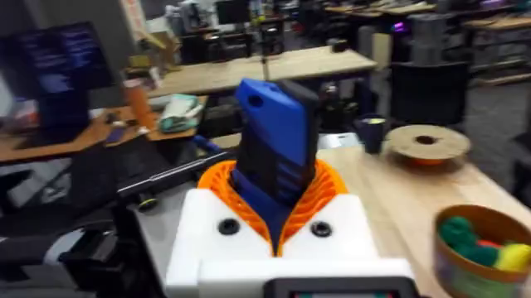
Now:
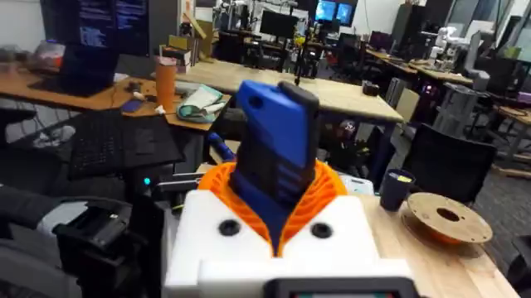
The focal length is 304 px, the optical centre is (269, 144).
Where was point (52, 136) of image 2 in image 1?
[57, 188]
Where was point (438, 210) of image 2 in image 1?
[417, 139]
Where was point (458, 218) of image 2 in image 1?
[435, 141]
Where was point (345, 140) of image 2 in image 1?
[331, 101]
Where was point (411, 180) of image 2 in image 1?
[384, 120]
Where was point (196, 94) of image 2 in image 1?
[171, 105]
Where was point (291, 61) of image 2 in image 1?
[258, 43]
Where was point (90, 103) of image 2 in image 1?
[75, 146]
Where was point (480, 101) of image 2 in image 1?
[448, 22]
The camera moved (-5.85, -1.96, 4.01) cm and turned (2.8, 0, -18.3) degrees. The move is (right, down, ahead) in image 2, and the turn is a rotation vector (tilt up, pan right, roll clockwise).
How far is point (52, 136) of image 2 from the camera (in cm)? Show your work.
In image 1: (57, 188)
Lens distortion: small
Without the rotation = (57, 188) rotated by (-2.8, 0, 18.3) degrees = (51, 134)
Disparity in y = 134 - 136 = -2 px, too small to triangulate
Depth ~ 243.6 cm
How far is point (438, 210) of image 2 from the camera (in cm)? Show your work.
In image 1: (417, 139)
Lens distortion: small
Without the rotation = (417, 139) rotated by (-2.8, 0, 18.3) degrees = (409, 201)
Disparity in x = 409 - 438 = -29 px
Pixels from centre = 409 - 269 = 140 px
Depth = (focal length * move right - pixels from centre * move ahead) / disparity = (304 * (-5.85) - 140 * 4.01) / (-29) = (-1778.4 - 561.4) / (-29) = -2339.8 / (-29) = 80.7 cm
